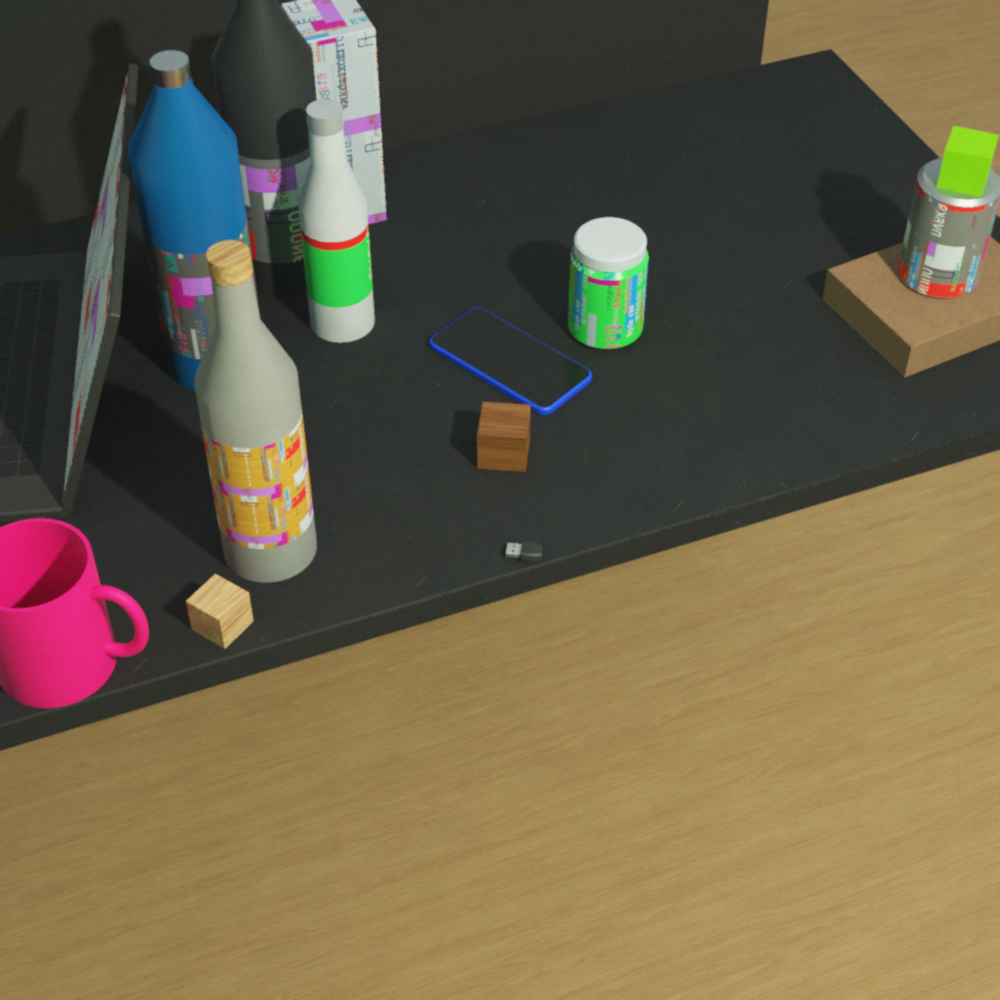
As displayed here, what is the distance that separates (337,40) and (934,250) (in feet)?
1.870

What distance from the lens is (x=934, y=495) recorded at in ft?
8.615

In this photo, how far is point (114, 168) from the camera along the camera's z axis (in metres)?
1.460

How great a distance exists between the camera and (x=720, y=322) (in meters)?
1.589

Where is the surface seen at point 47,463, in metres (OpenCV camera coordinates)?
(-0.384, -0.031, 1.440)

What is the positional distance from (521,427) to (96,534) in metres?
0.363

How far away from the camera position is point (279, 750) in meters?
2.290

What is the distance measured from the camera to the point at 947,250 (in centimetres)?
151.1

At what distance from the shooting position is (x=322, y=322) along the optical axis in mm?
1557

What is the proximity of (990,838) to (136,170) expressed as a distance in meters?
1.427

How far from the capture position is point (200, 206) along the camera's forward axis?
54.23 inches

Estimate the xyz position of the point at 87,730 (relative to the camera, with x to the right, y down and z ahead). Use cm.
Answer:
(-56.3, 31.4, 231.3)

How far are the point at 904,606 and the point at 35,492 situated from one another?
56.87 inches

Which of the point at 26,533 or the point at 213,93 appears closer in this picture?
the point at 26,533

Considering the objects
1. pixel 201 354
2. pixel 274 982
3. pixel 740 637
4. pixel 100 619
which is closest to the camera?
pixel 100 619

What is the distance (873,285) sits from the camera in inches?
61.72

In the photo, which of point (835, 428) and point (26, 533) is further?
point (835, 428)
